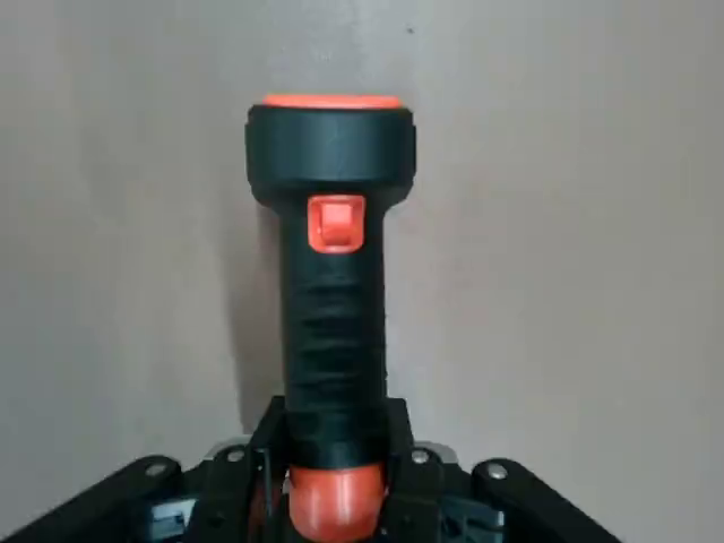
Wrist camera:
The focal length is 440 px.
How far is the spot at pixel [300, 440] located from the spot at pixel [497, 442]? Report lengths in cm.
Roughly 14.3 centimetres in a straight line.

What is the distance between the spot at pixel [617, 259] and the spot at pixel [559, 231], measured point to point? Report lengths in cm.
Roughly 3.6 centimetres in a straight line.

How far away does the spot at pixel [96, 270] sit from the point where this was shot? Report lengths in cm.
Depth: 18.9 centimetres.

